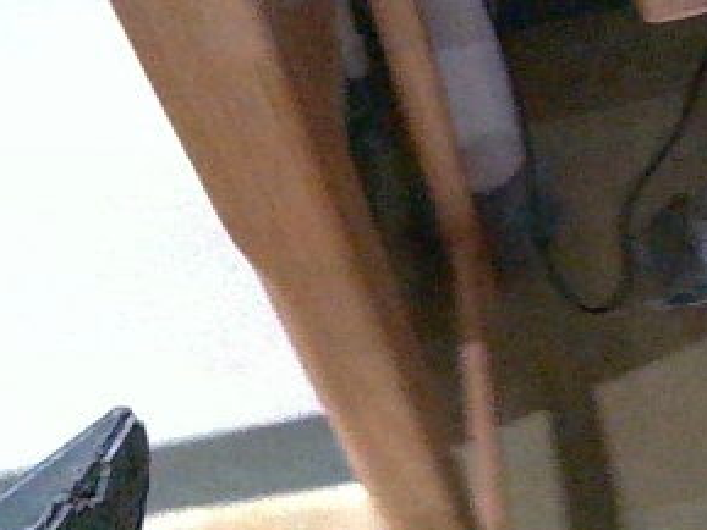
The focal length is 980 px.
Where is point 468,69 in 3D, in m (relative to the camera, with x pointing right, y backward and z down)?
(0.104, -0.868, -0.176)

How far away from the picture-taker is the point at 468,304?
894 mm

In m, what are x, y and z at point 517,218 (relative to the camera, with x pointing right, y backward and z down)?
(0.167, -0.983, -0.047)

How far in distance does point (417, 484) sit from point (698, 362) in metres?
0.555

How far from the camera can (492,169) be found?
94.4 centimetres

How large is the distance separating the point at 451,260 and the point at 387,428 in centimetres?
55.0

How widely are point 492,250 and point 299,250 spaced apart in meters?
0.704

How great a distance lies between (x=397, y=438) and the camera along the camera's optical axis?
40.4 cm

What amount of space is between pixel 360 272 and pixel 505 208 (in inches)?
25.89

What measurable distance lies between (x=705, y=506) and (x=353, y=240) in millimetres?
592

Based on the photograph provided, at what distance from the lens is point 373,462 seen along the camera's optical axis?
0.416 m

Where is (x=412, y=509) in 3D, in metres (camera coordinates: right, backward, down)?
(0.027, -0.441, 0.110)

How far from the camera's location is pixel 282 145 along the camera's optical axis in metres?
0.296

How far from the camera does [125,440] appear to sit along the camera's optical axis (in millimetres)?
96

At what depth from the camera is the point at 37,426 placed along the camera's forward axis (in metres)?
0.878

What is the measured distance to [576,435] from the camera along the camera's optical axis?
883mm

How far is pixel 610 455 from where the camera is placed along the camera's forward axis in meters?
0.859
